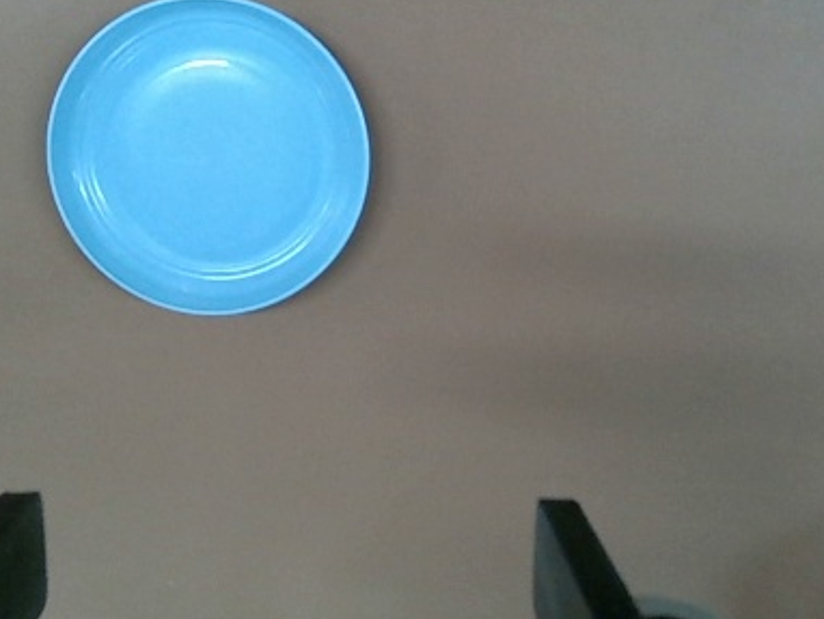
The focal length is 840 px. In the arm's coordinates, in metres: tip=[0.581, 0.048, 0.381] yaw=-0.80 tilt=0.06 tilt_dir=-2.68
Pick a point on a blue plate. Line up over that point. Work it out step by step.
Blue plate: pixel (210, 152)
Going straight down, the gripper lands at: (341, 205)
Offset right in the image ≈ -0.083 m
Offset up in the image ≈ 0.033 m
Image right, in the arm's axes = (cos(yaw), sin(yaw)) = (cos(-0.80), sin(-0.80)) = (0.697, -0.717)
Image up, in the arm's axes = (-sin(yaw), cos(yaw)) = (0.717, 0.697)
Move = offset right × image right + offset up × image up = -0.083 × (0.697, -0.717) + 0.033 × (0.717, 0.697) = (-0.034, 0.083) m
Goal = tip + move = (0.581, 0.048) + (-0.034, 0.083) = (0.547, 0.131) m
Distance to move = √((-0.034)² + 0.083²) = 0.090 m
Already lined up (within 0.02 m)? 0.090 ≥ 0.02, so no
